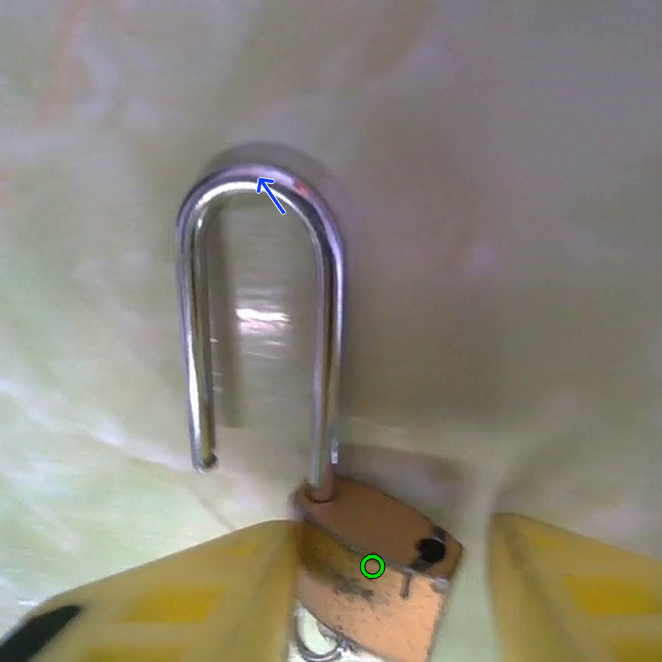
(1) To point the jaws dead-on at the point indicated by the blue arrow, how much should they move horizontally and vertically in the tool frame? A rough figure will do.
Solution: Left: 2 centimeters, up: 6 centimeters.
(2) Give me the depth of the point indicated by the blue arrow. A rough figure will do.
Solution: About 7 centimeters.
